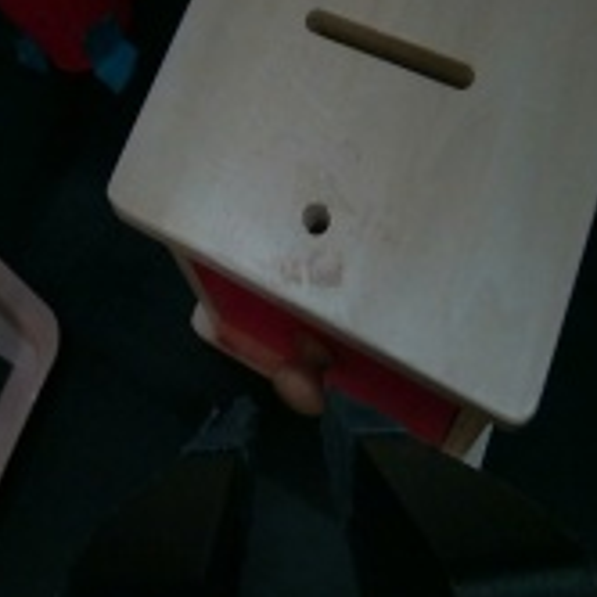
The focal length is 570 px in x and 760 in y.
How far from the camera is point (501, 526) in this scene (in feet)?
0.27

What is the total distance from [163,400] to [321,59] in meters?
0.17

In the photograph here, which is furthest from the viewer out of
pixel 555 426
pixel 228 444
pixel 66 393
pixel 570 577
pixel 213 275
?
pixel 66 393

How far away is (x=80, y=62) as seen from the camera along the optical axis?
1.226 feet

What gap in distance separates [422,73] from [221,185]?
0.08 metres

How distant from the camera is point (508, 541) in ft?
0.26

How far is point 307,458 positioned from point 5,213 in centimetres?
23.7

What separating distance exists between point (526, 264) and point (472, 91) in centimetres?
4.9

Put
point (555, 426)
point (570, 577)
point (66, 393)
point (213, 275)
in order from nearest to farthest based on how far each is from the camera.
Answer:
point (570, 577) < point (213, 275) < point (555, 426) < point (66, 393)

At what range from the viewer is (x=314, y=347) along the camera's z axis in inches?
8.91

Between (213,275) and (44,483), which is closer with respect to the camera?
(213,275)

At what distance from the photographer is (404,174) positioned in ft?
0.62

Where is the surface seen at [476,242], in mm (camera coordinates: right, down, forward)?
(55, -13, 180)

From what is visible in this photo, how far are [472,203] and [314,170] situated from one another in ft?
0.17

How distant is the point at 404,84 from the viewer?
7.83 inches

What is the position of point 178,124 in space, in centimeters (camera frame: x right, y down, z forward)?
(-4.4, -4.7, 20.7)

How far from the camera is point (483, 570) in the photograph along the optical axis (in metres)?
0.07

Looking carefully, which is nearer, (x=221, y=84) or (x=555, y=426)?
(x=221, y=84)

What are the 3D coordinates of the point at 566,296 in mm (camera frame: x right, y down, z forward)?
(78, 0, 171)

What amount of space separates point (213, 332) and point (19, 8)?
183 mm

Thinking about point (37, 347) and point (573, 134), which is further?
point (37, 347)

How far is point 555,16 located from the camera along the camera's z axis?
19.8 centimetres

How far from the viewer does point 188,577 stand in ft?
0.24
